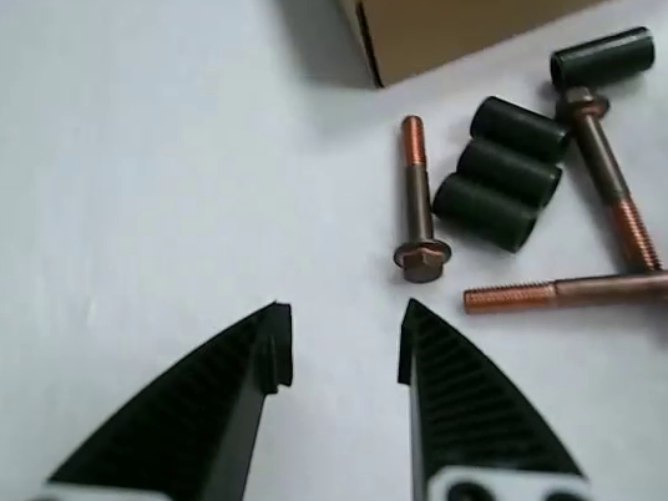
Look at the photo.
A gripper closing on the single sleeve @ (602, 57) needs an opening of about 19 millimetres.
